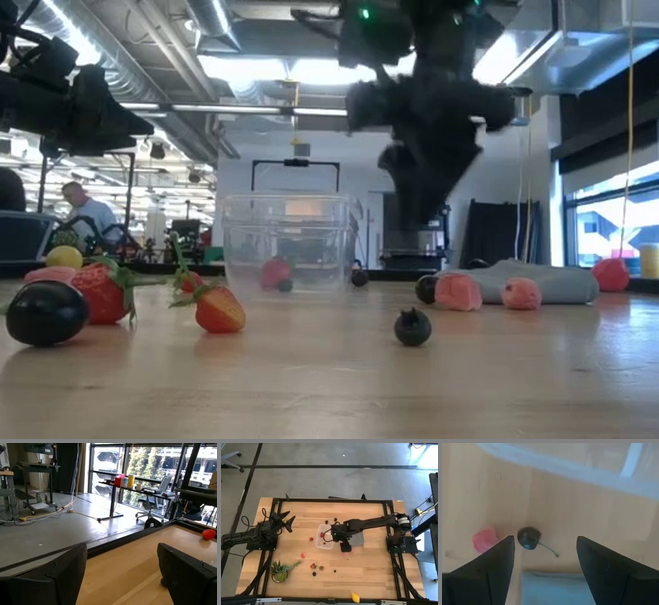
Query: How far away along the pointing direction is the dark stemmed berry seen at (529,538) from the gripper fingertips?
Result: 0.045 m.
